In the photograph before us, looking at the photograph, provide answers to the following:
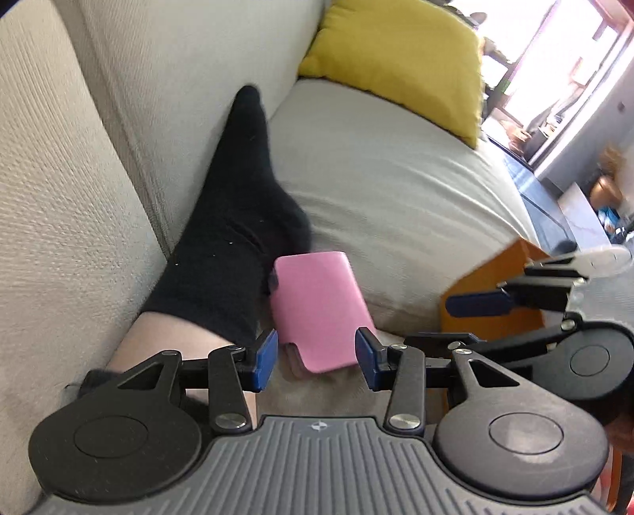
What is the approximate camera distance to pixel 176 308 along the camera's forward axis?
0.515ft

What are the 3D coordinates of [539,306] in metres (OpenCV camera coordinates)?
(0.144, 0.028, 0.149)

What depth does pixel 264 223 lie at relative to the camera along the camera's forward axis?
0.729 feet

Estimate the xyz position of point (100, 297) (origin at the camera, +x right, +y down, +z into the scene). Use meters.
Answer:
(-0.127, 0.020, 0.140)

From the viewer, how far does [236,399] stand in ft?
0.23

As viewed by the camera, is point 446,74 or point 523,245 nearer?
point 523,245

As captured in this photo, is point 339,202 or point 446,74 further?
point 446,74

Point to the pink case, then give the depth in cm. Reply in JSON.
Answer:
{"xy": [317, 309], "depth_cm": 20.8}

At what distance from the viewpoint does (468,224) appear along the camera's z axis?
1.189ft

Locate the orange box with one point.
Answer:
[491, 285]

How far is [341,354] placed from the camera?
0.20 metres

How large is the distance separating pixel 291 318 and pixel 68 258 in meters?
0.15

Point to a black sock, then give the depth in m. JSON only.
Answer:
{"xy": [238, 222], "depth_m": 0.208}

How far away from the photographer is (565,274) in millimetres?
143

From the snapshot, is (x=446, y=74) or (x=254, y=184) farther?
(x=446, y=74)

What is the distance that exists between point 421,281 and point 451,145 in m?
0.37

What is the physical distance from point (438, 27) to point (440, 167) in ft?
1.29

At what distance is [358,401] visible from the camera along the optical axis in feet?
0.67

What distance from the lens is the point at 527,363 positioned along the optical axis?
0.352ft

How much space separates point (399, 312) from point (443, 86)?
1.652 feet

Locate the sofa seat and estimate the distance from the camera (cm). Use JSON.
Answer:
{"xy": [396, 190], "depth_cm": 34.1}
